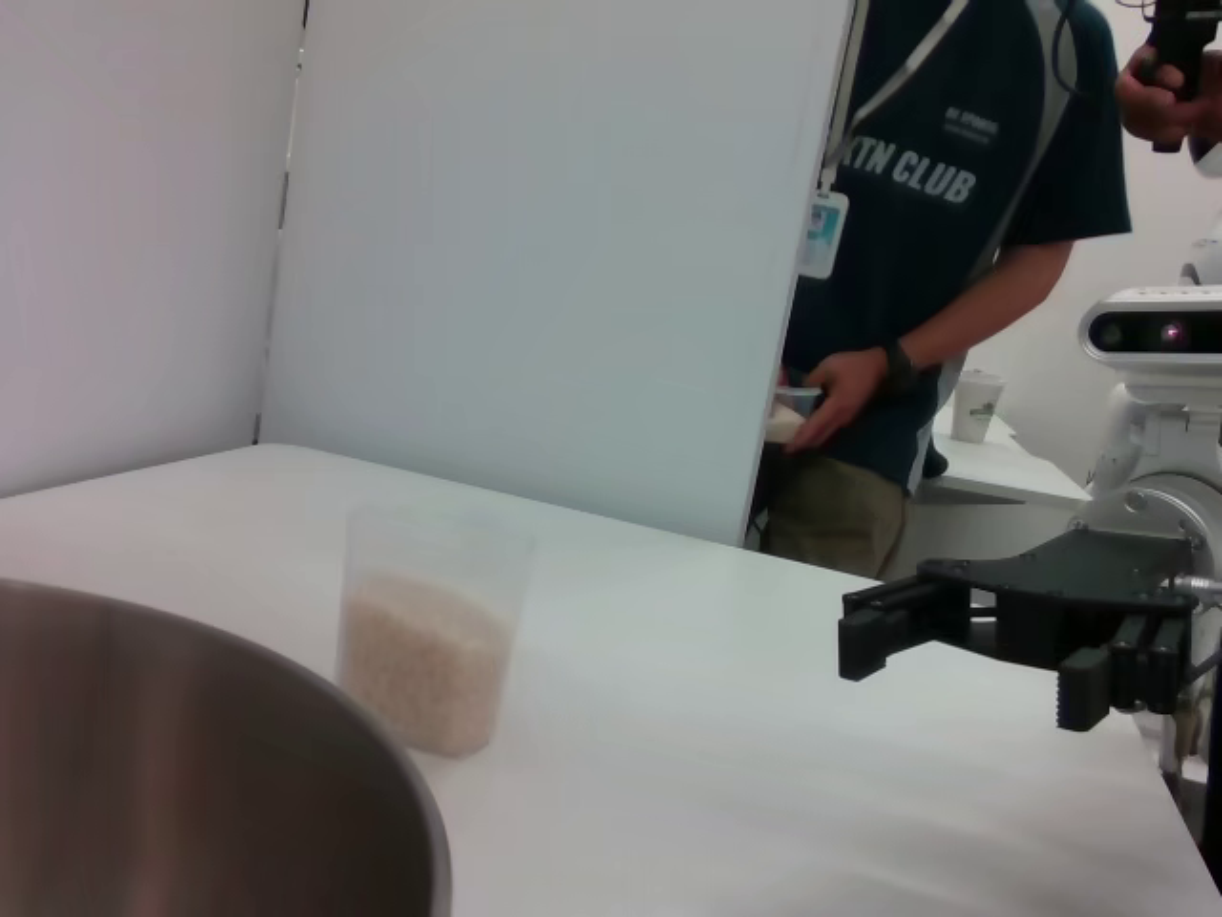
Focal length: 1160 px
Question: Give the depth of the cup at (434, 583) relative to the camera.
A) 38.9 cm
B) 54.9 cm
C) 27.5 cm
Answer: A

Question: Width of the cup at (434, 583) please.
A) 0.6 cm
B) 1.3 cm
C) 2.8 cm
D) 6.0 cm
Answer: D

